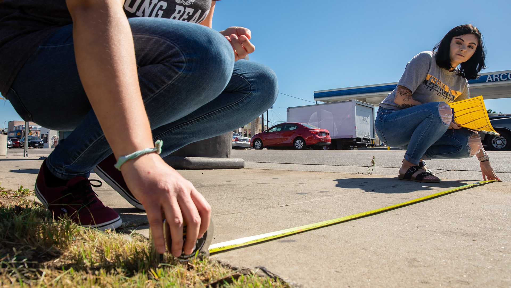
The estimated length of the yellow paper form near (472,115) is 0.3 m.
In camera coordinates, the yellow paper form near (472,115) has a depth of 2.0 m.
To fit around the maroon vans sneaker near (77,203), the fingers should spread 0.1 m.
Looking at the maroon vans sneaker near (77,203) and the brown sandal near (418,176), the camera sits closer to the maroon vans sneaker.
